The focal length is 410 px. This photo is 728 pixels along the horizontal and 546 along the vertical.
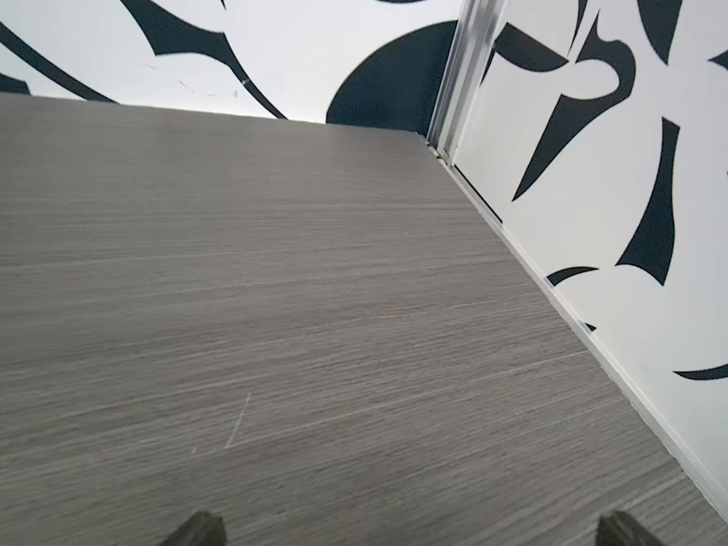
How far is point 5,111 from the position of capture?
1.207ft

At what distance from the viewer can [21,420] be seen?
18.6cm

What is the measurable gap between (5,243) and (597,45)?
17.32 inches

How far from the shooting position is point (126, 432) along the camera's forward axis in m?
0.19

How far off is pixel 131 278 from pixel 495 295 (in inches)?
9.52

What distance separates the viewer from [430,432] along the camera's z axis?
209mm

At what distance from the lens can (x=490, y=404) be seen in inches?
9.04

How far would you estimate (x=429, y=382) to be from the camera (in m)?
0.23

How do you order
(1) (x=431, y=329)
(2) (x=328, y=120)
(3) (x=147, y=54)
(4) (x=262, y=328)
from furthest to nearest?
1. (2) (x=328, y=120)
2. (3) (x=147, y=54)
3. (1) (x=431, y=329)
4. (4) (x=262, y=328)

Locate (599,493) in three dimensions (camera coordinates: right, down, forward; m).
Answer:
(0.128, 0.112, 0.197)

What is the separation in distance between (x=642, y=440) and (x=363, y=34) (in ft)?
1.44

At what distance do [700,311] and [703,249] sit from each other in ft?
0.14

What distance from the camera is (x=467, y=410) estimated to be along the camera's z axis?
223 mm

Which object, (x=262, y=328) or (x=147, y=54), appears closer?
(x=262, y=328)

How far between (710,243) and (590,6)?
0.711 feet

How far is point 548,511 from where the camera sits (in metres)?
0.18

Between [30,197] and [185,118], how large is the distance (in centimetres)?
16.0

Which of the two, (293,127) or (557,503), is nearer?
(557,503)

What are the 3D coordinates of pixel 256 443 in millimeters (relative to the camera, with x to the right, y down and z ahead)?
(-48, 74, 191)

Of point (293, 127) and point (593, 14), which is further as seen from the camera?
point (293, 127)

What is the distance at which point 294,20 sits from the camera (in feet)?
1.41

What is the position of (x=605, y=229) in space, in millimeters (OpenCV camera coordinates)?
(216, -36, 336)

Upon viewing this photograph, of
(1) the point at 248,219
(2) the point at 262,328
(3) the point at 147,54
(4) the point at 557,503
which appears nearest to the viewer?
(4) the point at 557,503
